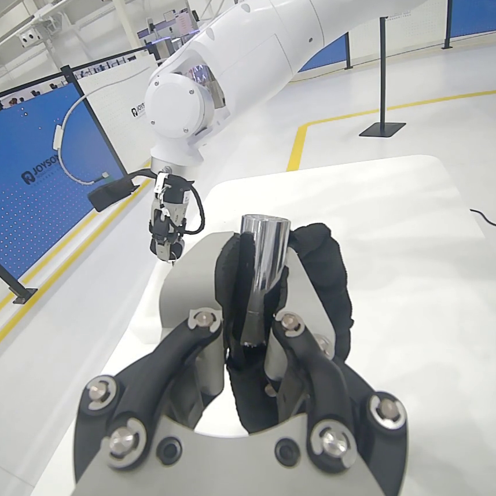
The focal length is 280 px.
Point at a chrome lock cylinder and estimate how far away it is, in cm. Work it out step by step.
Pixel: (264, 259)
Endpoints: (252, 346), (266, 215)
Size in the image = √((266 - 252)² + (346 - 215)²) = 132 px
Real size ≈ 5.2 cm
Depth = focal length · real size / size in the image = 280 · 5.2 / 132 = 11.0 cm
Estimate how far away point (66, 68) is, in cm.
226.2
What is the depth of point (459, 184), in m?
1.511
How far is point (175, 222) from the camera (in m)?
0.439
